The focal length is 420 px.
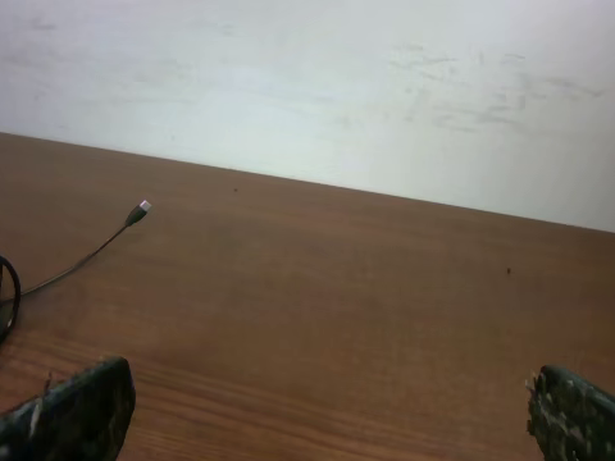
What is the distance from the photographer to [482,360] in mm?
335

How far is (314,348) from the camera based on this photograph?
337 millimetres

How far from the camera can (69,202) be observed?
0.522 metres

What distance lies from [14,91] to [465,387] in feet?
2.526

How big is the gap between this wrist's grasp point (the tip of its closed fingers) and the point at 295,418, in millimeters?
208

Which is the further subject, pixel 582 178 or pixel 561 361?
pixel 582 178

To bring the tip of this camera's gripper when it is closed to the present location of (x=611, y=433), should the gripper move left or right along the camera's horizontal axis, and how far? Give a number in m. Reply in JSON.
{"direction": "right", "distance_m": 0.044}

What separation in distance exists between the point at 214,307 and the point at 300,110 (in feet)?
1.107

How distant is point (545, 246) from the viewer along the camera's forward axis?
1.688 feet

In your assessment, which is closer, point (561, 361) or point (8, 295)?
point (561, 361)

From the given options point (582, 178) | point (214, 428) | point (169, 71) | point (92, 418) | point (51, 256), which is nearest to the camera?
point (92, 418)

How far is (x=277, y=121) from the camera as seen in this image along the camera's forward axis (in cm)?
61.3

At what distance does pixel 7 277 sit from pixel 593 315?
0.559m

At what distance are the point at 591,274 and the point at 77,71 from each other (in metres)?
0.759

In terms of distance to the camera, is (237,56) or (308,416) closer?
(308,416)

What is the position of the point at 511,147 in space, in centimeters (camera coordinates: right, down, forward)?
(28.4, -11.5, 55.6)

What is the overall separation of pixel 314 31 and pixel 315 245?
28.7 cm

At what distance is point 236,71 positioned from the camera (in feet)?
1.944

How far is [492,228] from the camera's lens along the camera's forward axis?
0.548 meters

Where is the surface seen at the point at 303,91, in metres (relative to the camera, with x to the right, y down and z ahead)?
(-0.005, -0.195, 0.585)

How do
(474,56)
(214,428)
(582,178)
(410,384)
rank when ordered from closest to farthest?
1. (214,428)
2. (410,384)
3. (474,56)
4. (582,178)

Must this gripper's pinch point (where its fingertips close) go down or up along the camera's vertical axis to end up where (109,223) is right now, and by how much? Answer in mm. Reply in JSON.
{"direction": "up", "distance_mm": 43}

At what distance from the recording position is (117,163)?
0.644 metres

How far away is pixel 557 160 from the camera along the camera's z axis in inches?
21.62

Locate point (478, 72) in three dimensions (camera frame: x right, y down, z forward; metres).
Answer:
(0.223, -0.206, 0.523)

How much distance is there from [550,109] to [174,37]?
1.704ft

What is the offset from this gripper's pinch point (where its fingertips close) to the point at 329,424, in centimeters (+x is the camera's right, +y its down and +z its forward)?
(0.9, 9.6, 18.4)
